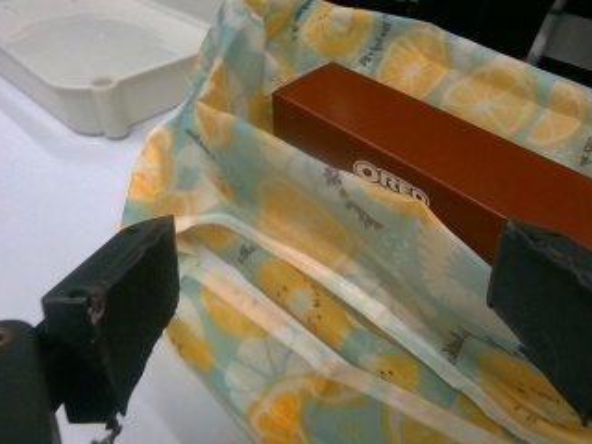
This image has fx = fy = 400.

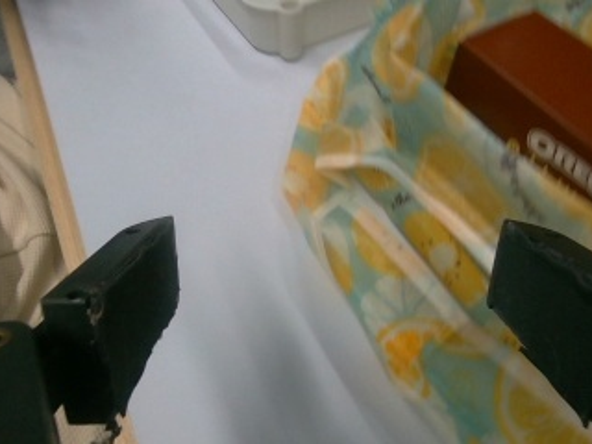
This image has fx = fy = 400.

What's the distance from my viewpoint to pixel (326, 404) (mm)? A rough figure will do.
161 millimeters

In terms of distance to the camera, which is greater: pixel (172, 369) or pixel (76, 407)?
pixel (172, 369)

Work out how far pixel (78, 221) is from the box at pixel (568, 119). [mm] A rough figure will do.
239 millimeters

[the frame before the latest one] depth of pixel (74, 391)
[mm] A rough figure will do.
66 millimeters

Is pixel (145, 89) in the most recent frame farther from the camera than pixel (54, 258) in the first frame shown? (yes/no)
yes

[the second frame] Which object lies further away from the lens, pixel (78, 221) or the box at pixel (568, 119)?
pixel (78, 221)

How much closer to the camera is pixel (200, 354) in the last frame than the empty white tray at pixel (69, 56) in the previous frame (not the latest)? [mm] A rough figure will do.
177 millimeters

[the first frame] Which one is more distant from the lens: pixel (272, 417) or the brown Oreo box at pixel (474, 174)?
the brown Oreo box at pixel (474, 174)

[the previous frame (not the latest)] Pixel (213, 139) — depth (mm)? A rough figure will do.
161 millimeters

